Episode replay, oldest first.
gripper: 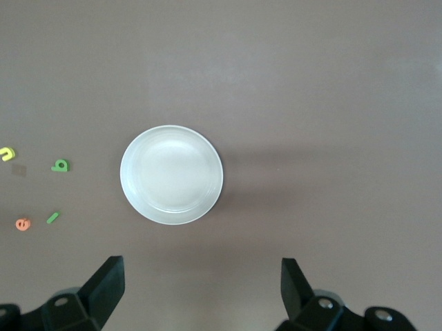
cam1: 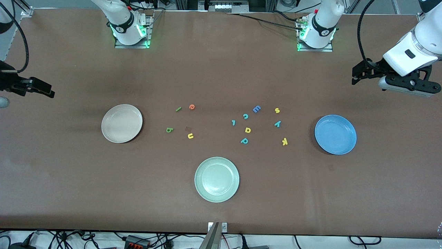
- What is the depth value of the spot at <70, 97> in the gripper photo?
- 511 mm
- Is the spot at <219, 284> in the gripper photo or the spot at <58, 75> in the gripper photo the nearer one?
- the spot at <58, 75> in the gripper photo
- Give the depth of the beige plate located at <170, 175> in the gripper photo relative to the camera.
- 537 mm
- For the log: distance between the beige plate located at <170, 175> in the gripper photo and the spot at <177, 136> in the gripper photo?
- 80 mm
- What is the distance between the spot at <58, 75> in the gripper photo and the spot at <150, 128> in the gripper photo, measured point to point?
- 200 mm
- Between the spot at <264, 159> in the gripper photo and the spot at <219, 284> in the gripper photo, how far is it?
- 295 mm
